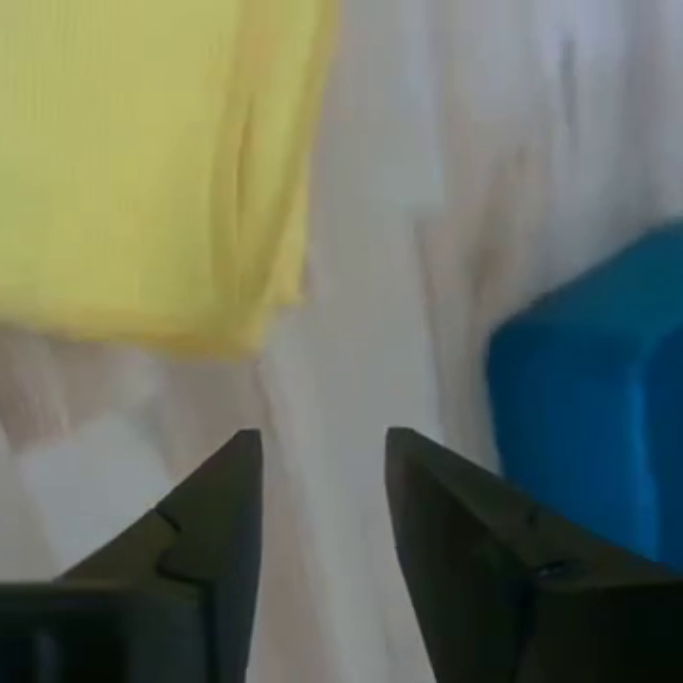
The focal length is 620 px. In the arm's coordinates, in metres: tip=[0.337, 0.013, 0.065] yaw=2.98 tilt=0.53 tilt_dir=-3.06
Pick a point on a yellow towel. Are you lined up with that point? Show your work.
Yellow towel: pixel (10, 160)
Where the gripper would land: (163, 349)
Gap right in the image ≈ -0.038 m
Gap up in the image ≈ 0.052 m
Image right, in the arm's axes = (cos(yaw), sin(yaw)) = (cos(2.98), sin(2.98)) = (-0.987, 0.161)
Image up, in the arm's axes = (-sin(yaw), cos(yaw)) = (-0.161, -0.987)
Move = gap right × image right + gap up × image up = -0.038 × (-0.987, 0.161) + 0.052 × (-0.161, -0.987) = (0.029, -0.057) m
Target = tip + move = (0.337, 0.013) + (0.029, -0.057) = (0.366, -0.044) m
Distance to move = √(0.029² + (-0.057)²) = 0.064 m
Lined up (within 0.02 m)? 0.064 ≥ 0.02, so no
